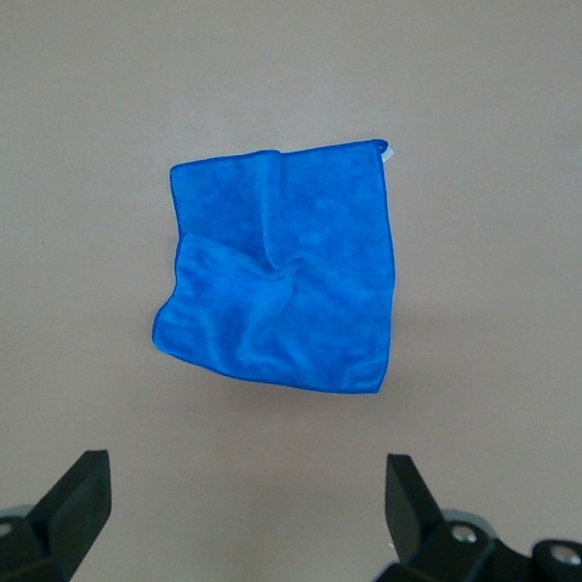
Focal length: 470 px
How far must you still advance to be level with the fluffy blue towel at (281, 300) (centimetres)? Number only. 38.0
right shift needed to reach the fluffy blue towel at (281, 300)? Yes.
